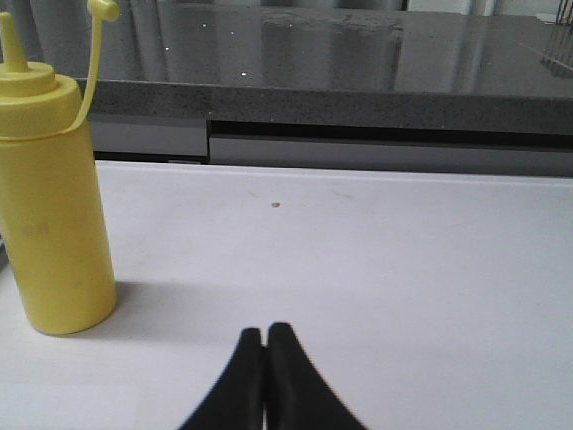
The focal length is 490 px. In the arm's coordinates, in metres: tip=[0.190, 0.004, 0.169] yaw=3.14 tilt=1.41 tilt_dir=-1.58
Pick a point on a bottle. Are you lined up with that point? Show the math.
Bottle: at (47, 205)
Spot straight below the gripper: below the picture
Offset right in the picture ≈ -0.128 m
Offset up in the picture ≈ 0.169 m
Picture right, in the arm's axes = (cos(yaw), sin(yaw)) = (cos(3.14), sin(3.14)) = (-1.000, 0.002)
Picture up, in the arm's axes = (-sin(yaw), cos(yaw)) = (-0.002, -1.000)
Move = offset right * picture right + offset up * picture up = -0.128 * (-1.000, 0.002) + 0.169 * (-0.002, -1.000) = (0.128, -0.169) m
Goal = tip + move = (0.190, 0.004) + (0.128, -0.169) = (0.318, -0.165) m
Length of the move = sqrt(0.128^2 + (-0.169)^2) = 0.212 m
Lined up (within 0.02 m)? 0.212 >= 0.02, so no
